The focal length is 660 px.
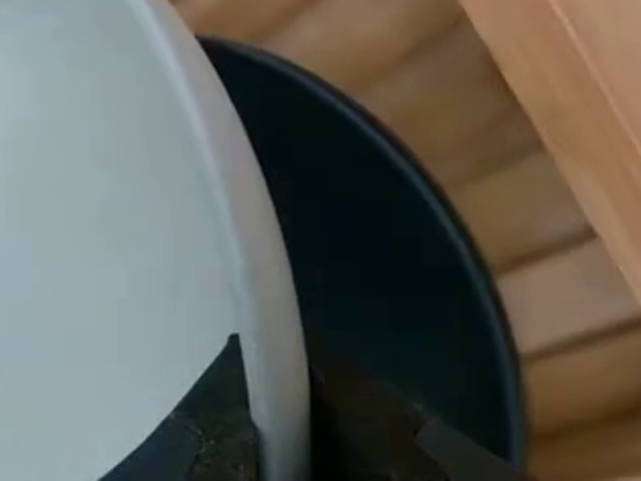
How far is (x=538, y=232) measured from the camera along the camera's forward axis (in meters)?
0.181

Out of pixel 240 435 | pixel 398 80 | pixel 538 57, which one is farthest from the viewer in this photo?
pixel 398 80

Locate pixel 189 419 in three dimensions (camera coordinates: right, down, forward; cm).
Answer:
(-1.5, 2.0, 7.2)

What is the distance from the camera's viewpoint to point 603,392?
7.47 inches

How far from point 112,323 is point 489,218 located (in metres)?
0.102

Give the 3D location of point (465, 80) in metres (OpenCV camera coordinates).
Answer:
(0.036, -0.040, 0.173)

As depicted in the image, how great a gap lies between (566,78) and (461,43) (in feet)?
0.092

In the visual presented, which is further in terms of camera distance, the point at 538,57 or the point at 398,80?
the point at 398,80

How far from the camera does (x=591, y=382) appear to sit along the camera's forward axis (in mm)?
190

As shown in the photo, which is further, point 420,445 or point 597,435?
point 597,435

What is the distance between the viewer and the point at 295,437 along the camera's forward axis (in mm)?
78

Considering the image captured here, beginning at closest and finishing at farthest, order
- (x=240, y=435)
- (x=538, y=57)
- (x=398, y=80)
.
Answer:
(x=240, y=435)
(x=538, y=57)
(x=398, y=80)

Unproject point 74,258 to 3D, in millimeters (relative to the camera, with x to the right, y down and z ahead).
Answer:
(-61, 5, 156)

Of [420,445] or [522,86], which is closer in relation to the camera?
[420,445]

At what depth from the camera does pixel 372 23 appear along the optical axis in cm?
17.5

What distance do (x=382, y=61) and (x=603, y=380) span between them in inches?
4.10

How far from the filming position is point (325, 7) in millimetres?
177

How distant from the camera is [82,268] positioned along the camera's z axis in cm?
15.5

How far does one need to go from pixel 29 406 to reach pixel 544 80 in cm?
15.4

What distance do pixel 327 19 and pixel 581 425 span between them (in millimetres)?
132

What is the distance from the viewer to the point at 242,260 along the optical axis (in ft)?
0.253

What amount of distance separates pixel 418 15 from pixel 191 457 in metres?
0.138

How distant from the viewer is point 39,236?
16.4 centimetres
